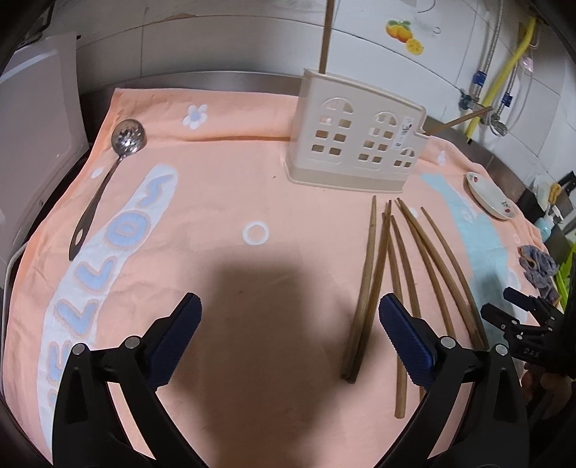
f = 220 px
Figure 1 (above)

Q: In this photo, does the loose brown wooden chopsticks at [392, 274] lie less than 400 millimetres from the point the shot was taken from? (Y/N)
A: Y.
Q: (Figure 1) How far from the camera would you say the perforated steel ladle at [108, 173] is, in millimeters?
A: 235
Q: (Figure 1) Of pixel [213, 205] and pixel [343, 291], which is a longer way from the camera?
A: pixel [213, 205]
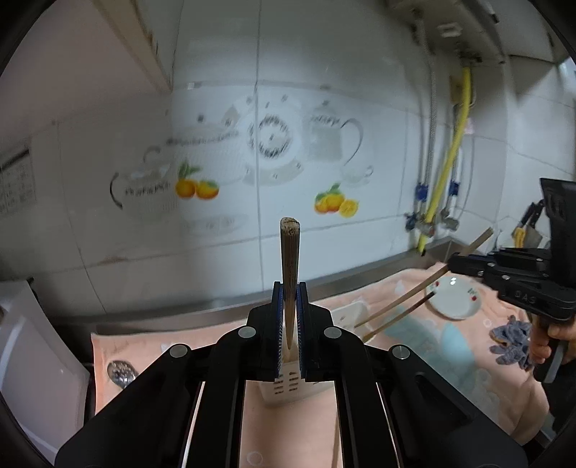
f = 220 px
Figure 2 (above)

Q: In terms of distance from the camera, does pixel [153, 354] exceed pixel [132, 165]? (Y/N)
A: Y.
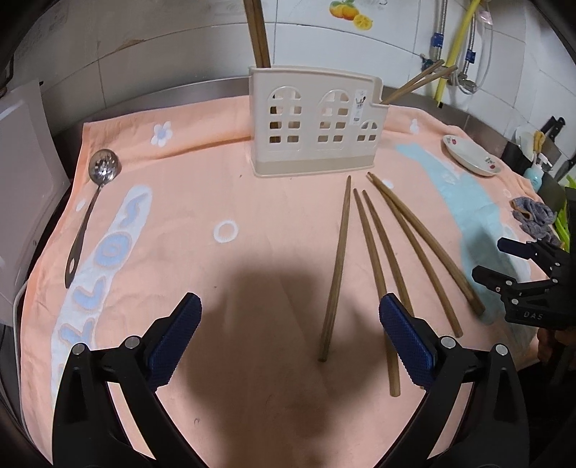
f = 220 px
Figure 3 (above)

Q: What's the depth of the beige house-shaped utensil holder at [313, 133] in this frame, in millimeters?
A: 253
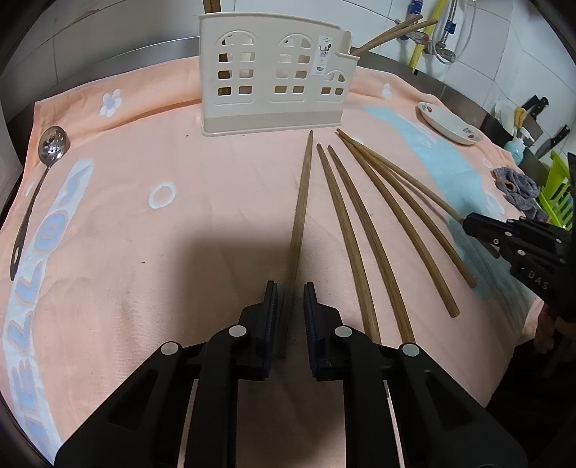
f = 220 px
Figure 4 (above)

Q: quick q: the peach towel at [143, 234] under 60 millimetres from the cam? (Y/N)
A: N.
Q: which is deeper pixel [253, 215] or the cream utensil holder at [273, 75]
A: cream utensil holder at [273, 75]
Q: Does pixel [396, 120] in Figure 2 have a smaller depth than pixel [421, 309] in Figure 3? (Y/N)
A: N.
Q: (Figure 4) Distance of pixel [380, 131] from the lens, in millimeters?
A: 301
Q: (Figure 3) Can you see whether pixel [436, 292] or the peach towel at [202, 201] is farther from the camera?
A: peach towel at [202, 201]
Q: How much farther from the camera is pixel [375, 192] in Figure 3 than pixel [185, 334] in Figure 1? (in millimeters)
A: 194
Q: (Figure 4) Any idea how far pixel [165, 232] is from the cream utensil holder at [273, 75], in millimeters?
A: 186
